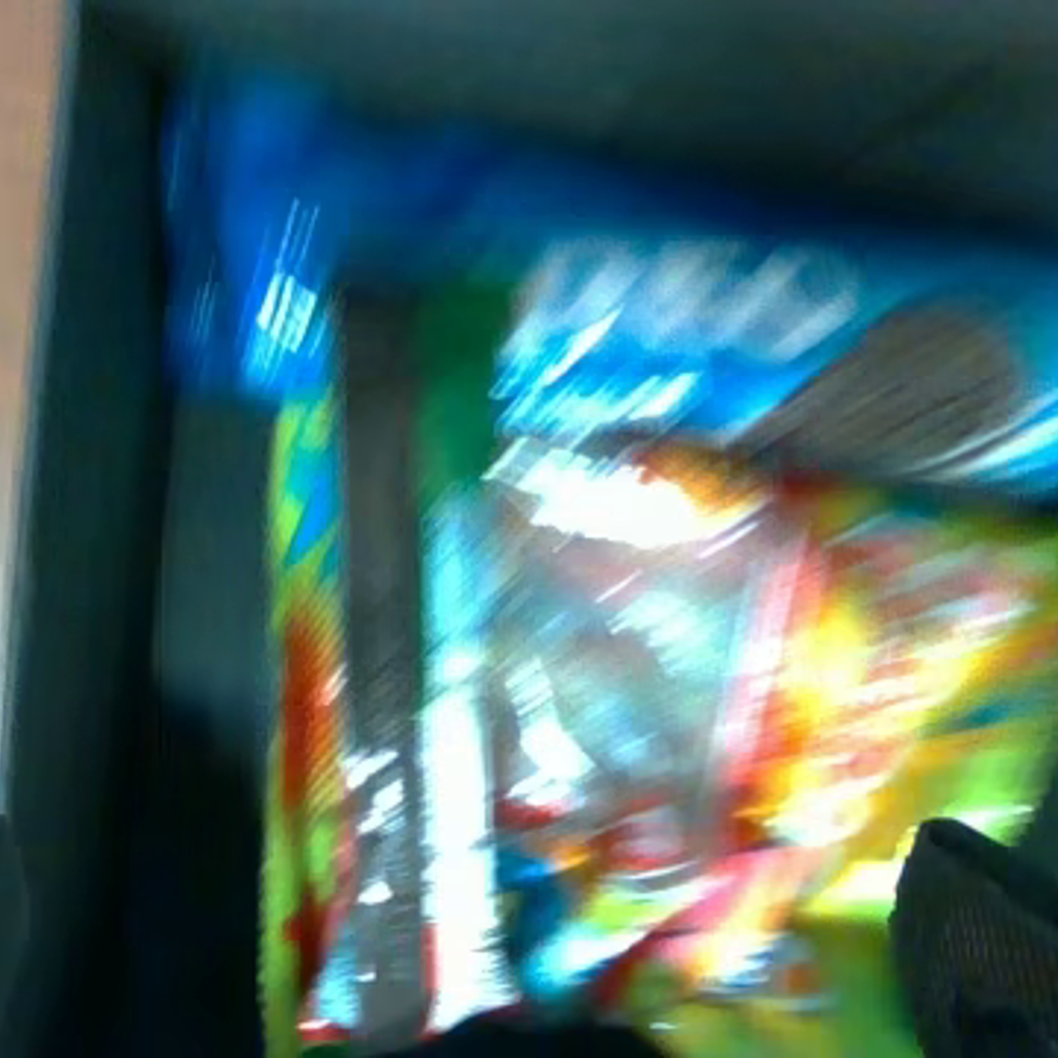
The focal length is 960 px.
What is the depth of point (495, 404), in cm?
17.0
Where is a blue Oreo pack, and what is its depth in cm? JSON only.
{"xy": [818, 339], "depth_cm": 16.9}
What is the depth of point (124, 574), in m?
0.178
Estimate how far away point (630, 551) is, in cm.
17.7
